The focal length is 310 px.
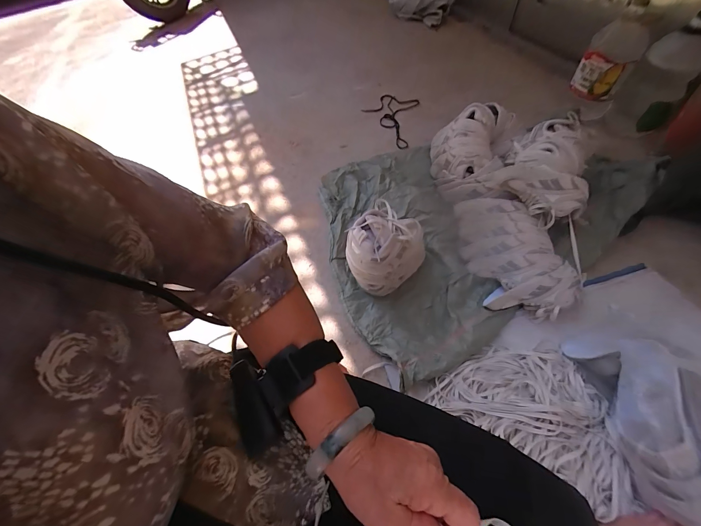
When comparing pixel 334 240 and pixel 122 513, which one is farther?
pixel 334 240

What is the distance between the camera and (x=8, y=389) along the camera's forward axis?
0.407 ft

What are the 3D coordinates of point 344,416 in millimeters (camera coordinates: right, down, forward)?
(-5, 116, 232)

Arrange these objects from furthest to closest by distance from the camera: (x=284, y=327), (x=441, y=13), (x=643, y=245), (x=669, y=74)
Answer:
(x=441, y=13)
(x=669, y=74)
(x=643, y=245)
(x=284, y=327)

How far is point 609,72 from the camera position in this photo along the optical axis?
1.037 meters

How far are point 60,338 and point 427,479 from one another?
226 mm

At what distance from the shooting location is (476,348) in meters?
0.702

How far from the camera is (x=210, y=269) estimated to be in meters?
0.239

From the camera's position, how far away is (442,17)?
70.98 inches

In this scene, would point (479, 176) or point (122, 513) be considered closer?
point (122, 513)

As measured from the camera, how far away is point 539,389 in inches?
22.21

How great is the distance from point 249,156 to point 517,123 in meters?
1.144

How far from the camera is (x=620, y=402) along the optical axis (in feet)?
1.925

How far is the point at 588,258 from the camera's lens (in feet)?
2.492

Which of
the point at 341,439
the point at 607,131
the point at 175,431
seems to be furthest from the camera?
the point at 607,131

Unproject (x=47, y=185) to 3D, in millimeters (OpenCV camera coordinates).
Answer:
(-147, -38, 149)

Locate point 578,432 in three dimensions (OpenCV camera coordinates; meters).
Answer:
(0.418, 0.311, 0.561)

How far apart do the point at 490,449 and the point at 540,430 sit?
0.285m

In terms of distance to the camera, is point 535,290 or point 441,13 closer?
point 535,290

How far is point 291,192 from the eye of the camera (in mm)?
1152

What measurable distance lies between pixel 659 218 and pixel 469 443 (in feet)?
3.159

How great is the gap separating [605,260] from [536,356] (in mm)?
372

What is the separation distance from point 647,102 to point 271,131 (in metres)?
1.381
